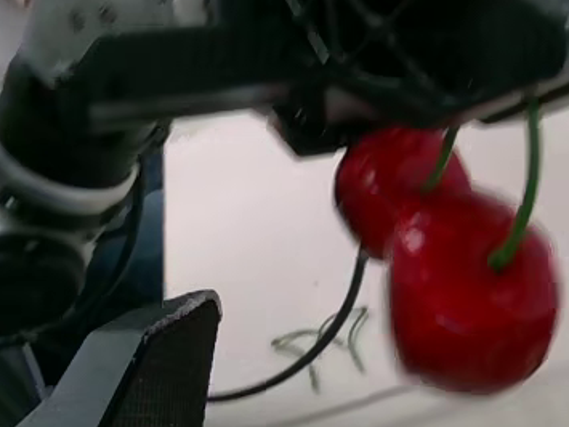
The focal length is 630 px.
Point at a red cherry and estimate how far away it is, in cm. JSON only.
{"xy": [473, 325], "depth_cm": 8.2}
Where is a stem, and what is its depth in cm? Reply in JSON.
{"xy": [505, 252], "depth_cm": 8.6}
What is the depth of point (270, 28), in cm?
11.6
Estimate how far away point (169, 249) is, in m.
0.50
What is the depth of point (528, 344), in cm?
8.3
